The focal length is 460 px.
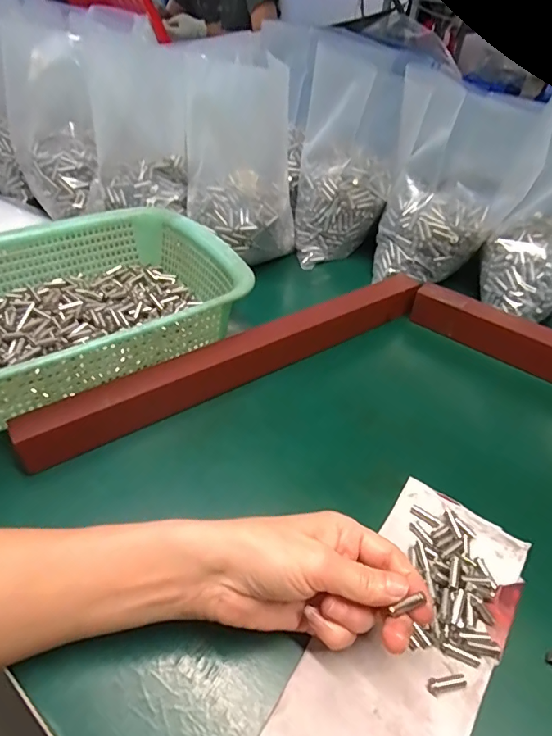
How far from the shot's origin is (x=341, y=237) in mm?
562

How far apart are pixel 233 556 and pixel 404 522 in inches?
5.55

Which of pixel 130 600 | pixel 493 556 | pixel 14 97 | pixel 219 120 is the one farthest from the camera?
pixel 14 97

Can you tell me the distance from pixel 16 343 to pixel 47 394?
0.285ft

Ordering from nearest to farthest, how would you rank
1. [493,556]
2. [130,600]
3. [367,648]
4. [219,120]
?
[130,600], [367,648], [493,556], [219,120]

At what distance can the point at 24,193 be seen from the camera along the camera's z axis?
64.9cm

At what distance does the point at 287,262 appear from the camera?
593mm

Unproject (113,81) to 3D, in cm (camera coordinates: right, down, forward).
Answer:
(-16.8, -29.6, 47.9)

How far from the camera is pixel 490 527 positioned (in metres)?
0.319

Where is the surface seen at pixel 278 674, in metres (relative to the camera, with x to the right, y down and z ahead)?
(0.001, 0.168, 0.254)

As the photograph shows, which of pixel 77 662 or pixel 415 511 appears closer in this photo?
pixel 77 662

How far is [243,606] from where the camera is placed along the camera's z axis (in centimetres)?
24.0

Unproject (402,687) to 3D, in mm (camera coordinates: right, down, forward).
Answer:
(69, 173, 251)

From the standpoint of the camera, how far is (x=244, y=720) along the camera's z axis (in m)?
0.239

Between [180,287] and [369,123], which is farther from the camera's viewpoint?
[369,123]

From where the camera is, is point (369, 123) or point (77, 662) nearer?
point (77, 662)

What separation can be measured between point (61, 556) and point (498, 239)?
47.2 cm

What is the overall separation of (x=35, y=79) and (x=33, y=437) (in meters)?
0.471

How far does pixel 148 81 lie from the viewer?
50.8 centimetres

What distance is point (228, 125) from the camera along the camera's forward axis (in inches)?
20.09

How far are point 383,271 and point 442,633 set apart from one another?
1.257ft

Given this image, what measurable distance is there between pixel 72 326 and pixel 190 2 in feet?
4.423

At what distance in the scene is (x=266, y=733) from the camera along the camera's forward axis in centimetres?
23.0
